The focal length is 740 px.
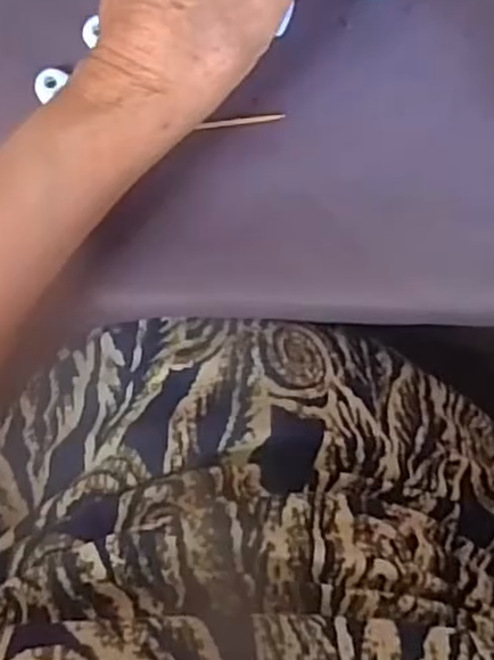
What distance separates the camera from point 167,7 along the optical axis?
0.21m

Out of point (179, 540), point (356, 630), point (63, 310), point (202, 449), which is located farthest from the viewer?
point (63, 310)

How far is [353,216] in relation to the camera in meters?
0.32

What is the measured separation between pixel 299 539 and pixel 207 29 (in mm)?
155

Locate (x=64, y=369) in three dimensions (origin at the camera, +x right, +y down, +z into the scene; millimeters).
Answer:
(-75, 16, 297)

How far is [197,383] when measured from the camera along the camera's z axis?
28.6cm

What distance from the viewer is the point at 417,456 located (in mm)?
285

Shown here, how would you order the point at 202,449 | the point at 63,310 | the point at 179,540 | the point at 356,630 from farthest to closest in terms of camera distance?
1. the point at 63,310
2. the point at 202,449
3. the point at 179,540
4. the point at 356,630

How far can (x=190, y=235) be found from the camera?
0.31m

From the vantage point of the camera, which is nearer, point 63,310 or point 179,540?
point 179,540

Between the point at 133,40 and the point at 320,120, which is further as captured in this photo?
the point at 320,120

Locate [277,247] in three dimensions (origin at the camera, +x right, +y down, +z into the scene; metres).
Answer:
(0.012, -0.035, 0.317)

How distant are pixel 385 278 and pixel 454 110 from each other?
2.89 inches

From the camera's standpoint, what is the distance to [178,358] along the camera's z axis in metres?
0.29

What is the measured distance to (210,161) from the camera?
1.008 ft

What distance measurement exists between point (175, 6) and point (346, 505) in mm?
162

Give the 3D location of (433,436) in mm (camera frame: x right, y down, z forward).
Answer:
(70, 40, 297)

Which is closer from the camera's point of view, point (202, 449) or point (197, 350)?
point (202, 449)

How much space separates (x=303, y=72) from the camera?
12.31 inches

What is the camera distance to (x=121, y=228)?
29.5 cm

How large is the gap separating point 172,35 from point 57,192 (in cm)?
5.8

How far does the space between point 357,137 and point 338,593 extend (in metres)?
0.18

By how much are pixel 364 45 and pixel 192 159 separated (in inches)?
3.36
